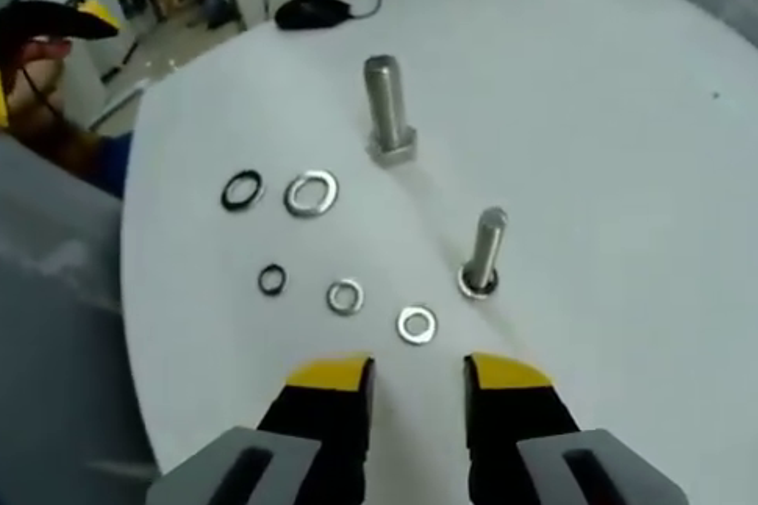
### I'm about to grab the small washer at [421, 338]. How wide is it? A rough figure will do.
2 cm

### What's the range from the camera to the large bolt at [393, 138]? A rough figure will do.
20 cm

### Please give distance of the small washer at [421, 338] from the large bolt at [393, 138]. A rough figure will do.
12 cm

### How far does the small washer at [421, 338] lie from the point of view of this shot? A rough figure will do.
15 cm

